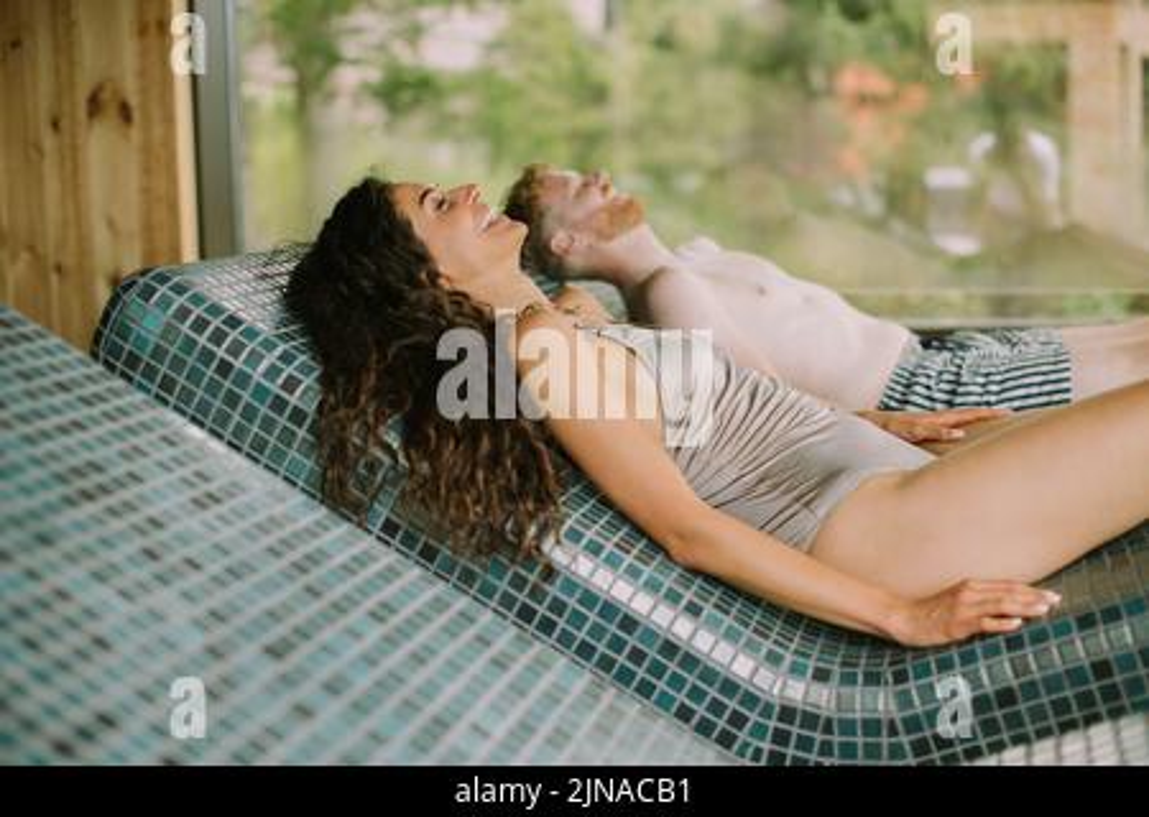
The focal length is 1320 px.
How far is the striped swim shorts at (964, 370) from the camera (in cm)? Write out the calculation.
Endpoints: (892, 370), (1072, 369)
Physical size ~ 34.2 cm
Size in pixels = sqrt((1072 - 892)**2 + (370 - 369)**2) = 180 px
Distance from the camera = focal length * physical size / size in pixels = 1320 * 34.2 / 180 = 250.8 cm
